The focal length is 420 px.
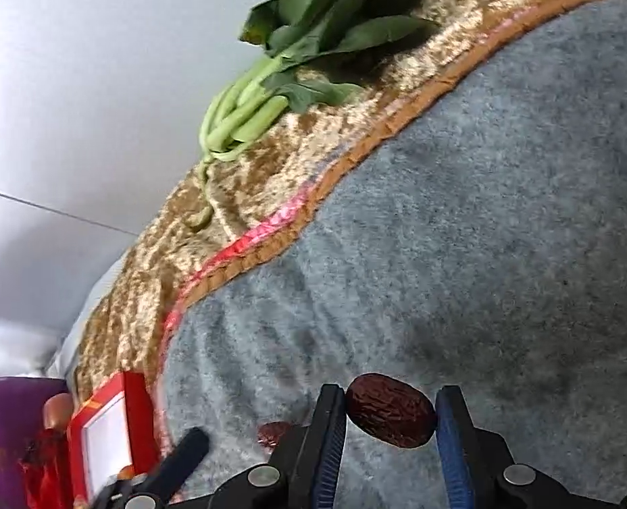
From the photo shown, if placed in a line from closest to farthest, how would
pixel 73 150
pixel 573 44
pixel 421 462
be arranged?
pixel 573 44 < pixel 421 462 < pixel 73 150

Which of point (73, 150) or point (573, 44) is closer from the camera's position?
point (573, 44)

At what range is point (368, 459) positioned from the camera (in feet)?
0.54

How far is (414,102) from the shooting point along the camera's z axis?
170mm

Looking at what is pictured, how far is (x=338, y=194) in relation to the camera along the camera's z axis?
0.634ft

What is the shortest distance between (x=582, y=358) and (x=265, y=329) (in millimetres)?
160

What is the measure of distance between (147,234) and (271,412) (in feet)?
0.90

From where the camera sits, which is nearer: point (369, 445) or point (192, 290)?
point (369, 445)

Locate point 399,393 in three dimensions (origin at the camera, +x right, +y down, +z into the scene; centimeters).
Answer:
(2.5, 4.1, 11.5)

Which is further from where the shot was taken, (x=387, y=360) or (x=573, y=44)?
(x=387, y=360)

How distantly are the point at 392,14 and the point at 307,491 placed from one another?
0.23 meters

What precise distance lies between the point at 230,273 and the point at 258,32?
0.511 feet

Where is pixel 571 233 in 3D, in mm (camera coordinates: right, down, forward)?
(82, -8, 115)

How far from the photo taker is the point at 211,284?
266 mm

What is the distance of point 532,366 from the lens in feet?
0.40

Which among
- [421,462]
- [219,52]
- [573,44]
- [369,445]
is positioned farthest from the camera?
[219,52]

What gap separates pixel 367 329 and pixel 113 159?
30.6 centimetres

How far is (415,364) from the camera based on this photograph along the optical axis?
0.500ft

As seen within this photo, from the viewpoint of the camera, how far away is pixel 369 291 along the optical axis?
16.9cm

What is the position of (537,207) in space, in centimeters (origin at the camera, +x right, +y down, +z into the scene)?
(7.5, -1.7, 12.6)

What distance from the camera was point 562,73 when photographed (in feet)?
0.39

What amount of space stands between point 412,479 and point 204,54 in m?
0.29

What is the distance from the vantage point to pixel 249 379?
0.771 ft
